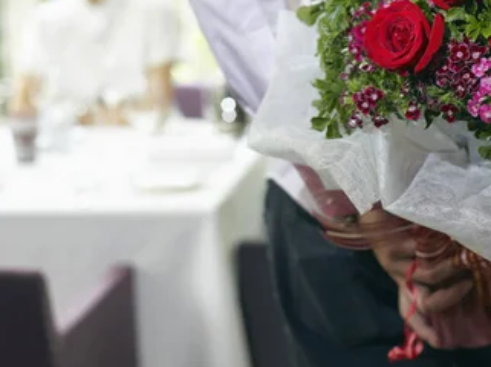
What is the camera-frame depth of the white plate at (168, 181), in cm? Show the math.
Edge pixels: (132, 180), (203, 180)
True span across the view: about 15.8 cm
Apparent span = 203 - 132 = 71 px
Focal length: about 1220 px
Distance from the camera = focal length * true span / apparent span = 1220 * 15.8 / 71 = 271.5 cm
